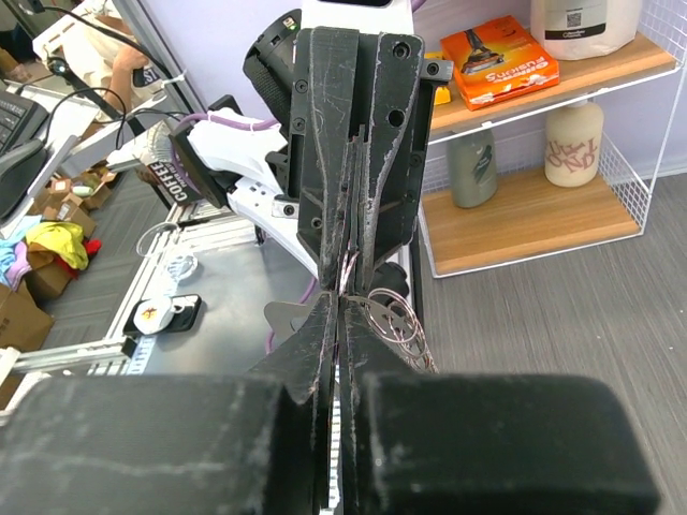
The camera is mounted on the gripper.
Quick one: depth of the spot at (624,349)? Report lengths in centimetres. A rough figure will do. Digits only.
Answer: 50
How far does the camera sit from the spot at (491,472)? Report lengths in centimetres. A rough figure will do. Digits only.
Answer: 3
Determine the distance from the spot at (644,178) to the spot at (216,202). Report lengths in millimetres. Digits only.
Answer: 658
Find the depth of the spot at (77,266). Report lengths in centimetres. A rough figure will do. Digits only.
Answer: 238
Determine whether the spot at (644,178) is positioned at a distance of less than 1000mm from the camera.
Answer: Yes.
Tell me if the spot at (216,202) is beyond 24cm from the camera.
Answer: Yes.
